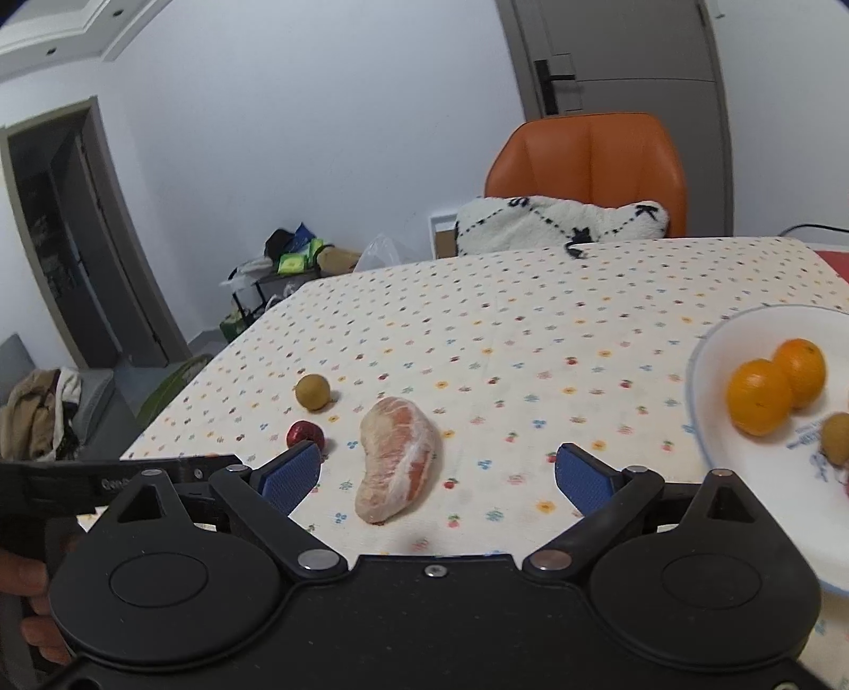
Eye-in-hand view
- Suppose a coordinate system puts the tiny orange fruit located at (759, 396) at a higher x than the green fruit located at (313, 389). Toward which image side, right or left, does x increase?
(1) left (2) right
- (2)
- Slicing the image top to bottom at a point between the peeled segment and the tiny orange fruit located at (759, 396), would the tiny orange fruit located at (759, 396) be in the left or right half?
(1) right (2) left
- (1)
- Does the tiny orange fruit located at (759, 396) fail to be farther from the camera than the peeled segment?
(1) no (2) yes
- (2)
